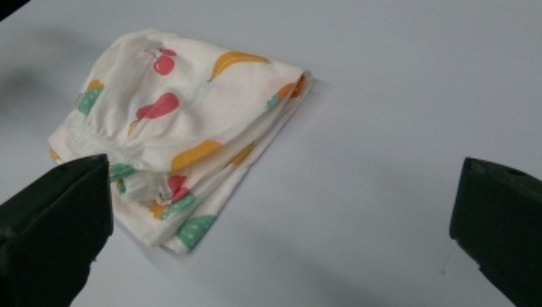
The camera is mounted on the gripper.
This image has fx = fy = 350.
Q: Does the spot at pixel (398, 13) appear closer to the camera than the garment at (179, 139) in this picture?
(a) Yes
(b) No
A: (b)
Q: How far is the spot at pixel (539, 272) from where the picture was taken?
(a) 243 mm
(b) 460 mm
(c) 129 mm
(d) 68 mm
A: (d)
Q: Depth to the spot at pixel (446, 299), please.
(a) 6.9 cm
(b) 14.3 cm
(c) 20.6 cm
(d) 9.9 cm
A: (b)
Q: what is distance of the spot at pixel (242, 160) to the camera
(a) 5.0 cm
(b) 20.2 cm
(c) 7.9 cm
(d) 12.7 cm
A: (b)
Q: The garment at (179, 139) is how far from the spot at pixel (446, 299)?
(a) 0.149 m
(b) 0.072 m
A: (a)
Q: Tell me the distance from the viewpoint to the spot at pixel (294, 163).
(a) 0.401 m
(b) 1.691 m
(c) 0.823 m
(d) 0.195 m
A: (d)
